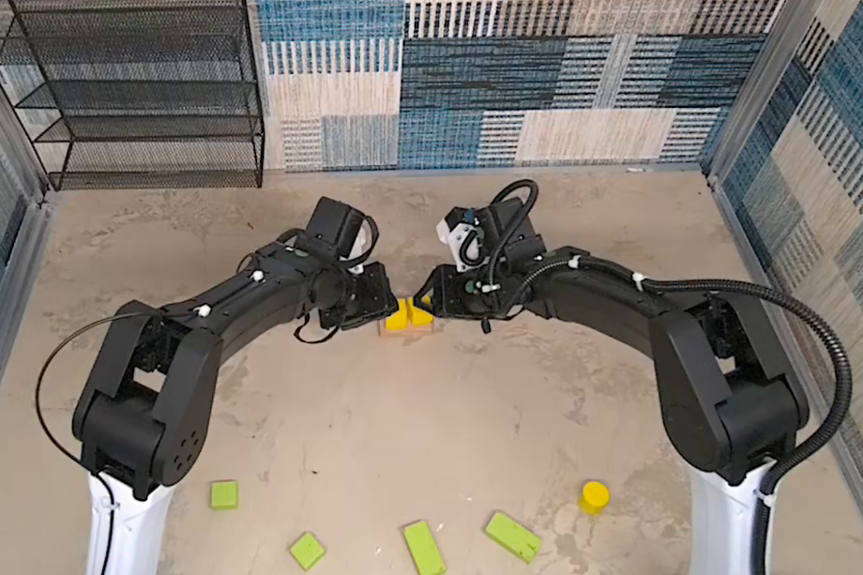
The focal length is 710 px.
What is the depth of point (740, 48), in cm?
109.3
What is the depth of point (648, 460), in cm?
90.3
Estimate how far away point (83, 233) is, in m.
1.158
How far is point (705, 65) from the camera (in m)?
1.113
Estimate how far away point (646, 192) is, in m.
1.219
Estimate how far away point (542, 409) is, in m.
0.956
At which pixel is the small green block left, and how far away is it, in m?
(224, 494), 0.873 m
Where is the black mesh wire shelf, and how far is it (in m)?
(114, 82), 1.122 m
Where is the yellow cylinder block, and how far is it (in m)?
(596, 494), 0.861 m
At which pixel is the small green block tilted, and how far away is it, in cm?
(306, 551), 83.4 cm
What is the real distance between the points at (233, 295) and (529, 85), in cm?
69.7
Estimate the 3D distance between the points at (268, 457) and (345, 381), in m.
0.146
